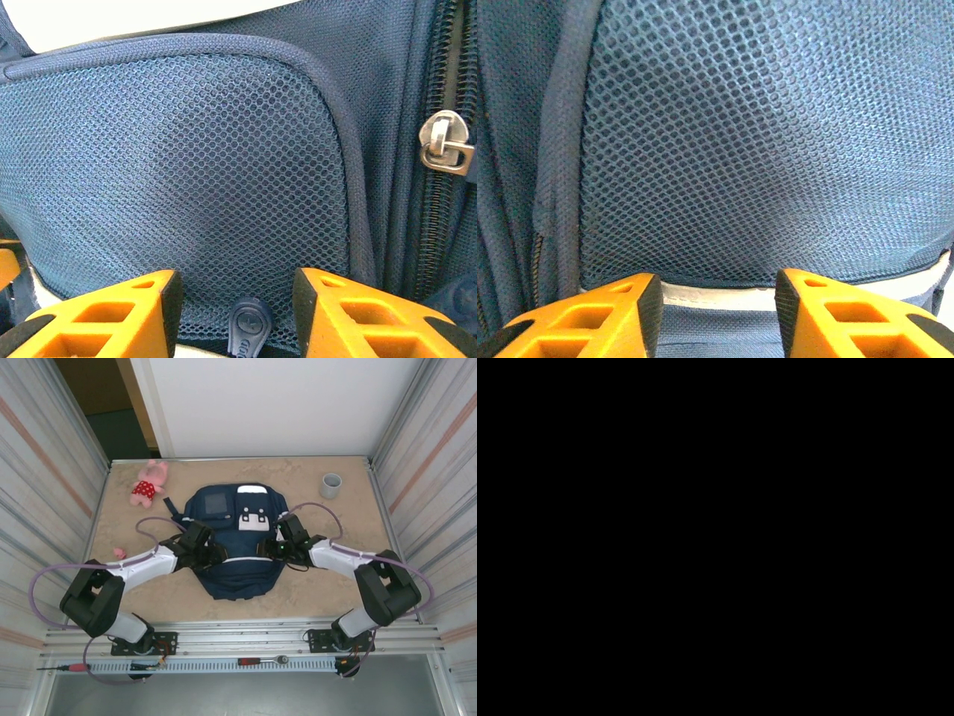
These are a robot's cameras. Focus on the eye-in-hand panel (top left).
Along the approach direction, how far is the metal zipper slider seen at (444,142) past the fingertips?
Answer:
0.023 m
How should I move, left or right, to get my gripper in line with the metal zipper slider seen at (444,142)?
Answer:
right
